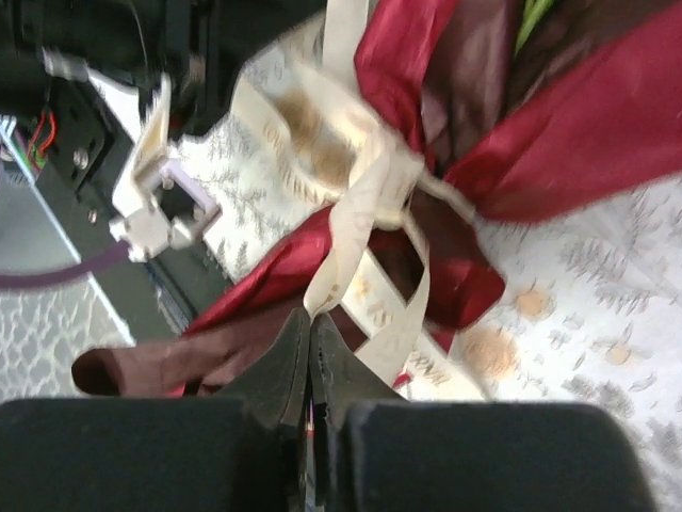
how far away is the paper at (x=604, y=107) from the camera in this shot 0.170 m
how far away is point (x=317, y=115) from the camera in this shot 0.296 m
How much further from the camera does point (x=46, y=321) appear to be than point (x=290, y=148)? 0.132 m
